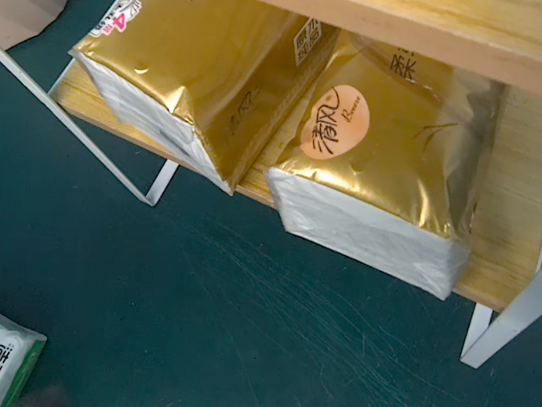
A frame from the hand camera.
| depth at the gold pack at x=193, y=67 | 0.23 metres. |
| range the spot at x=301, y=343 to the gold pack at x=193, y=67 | 0.25 metres. |
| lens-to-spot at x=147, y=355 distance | 0.43 metres. |
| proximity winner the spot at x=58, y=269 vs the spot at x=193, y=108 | The spot at x=193, y=108. |
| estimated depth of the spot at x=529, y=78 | 0.11 metres. |
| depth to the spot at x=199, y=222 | 0.47 metres. |
